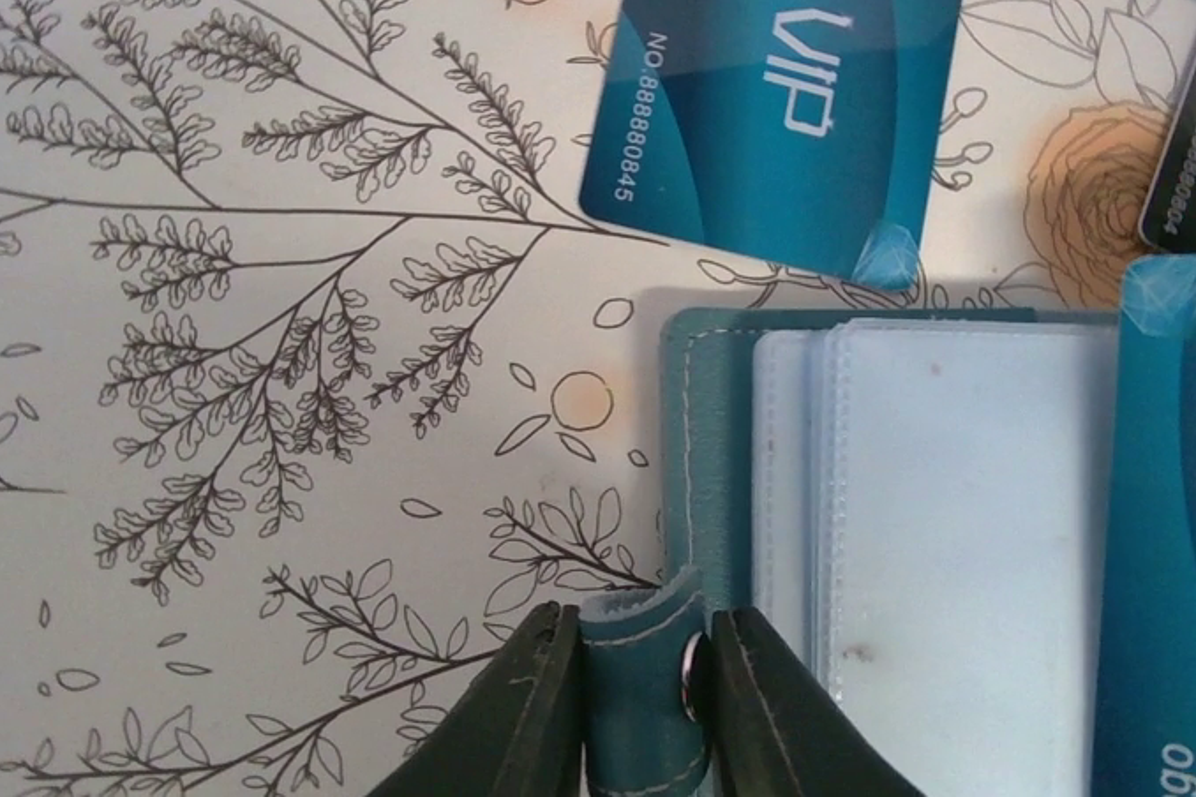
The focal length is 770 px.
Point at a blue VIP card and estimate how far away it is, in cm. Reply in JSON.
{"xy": [764, 143], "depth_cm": 11.8}
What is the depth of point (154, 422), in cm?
10.5
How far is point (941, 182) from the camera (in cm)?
12.2
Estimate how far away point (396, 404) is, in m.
0.109
